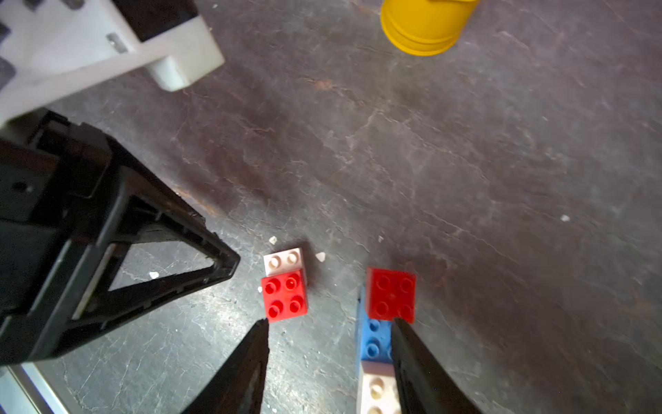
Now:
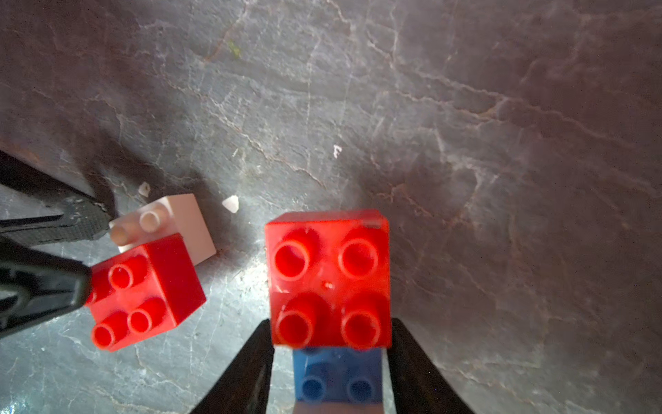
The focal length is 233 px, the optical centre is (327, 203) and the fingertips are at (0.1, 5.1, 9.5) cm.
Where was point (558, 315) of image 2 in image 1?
[487, 346]
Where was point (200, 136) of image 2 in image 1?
[310, 218]
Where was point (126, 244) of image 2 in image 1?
[276, 267]
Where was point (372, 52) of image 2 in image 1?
[401, 196]
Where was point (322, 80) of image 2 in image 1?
[377, 204]
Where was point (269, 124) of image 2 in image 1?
[348, 219]
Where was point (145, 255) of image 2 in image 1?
[298, 274]
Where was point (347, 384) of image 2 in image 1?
[387, 352]
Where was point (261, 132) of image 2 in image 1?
[343, 222]
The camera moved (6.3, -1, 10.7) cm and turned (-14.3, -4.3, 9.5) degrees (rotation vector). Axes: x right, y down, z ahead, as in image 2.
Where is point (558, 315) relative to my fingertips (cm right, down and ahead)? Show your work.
Same point in image 1: (487, 346)
Lens distortion: small, but non-square pixels can throw off triangulation
Estimated depth ≈ 11.1 cm
Right of the camera ≈ 11.1 cm
Down from the camera ≈ 5.0 cm
From the fingertips = (right, down, depth) − fingertips = (11.1, 5.0, 11.1) − (0.1, 5.1, 9.5) = (11.0, -0.1, 1.6) cm
Is that point where the fingertips would close? no
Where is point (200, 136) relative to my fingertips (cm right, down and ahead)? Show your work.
Same point in image 1: (310, 218)
Lens distortion: small
Corrected for the turn = (310, 218) rotated by (14.3, 4.3, -9.5) degrees = (325, 161)
Shift in x = 325 − 200 = 125 px
Pixels from centre = 325 − 327 = -2 px
Depth = (focal length × move right − pixels from centre × move ahead) ÷ shift = (233 × 6.3 − (-2) × 10.7) ÷ 125 = (1467.9 − (-21.4)) ÷ 125 = 1489.3 ÷ 125 = 11.9 cm
Right of the camera ≈ -6.5 cm
Down from the camera ≈ -3.2 cm
From the fingertips = (right, down, depth) − fingertips = (-6.5, -3.2, 11.9) − (0.1, 5.1, 9.5) = (-6.6, -8.3, 2.4) cm
Is that point where the fingertips would close? no
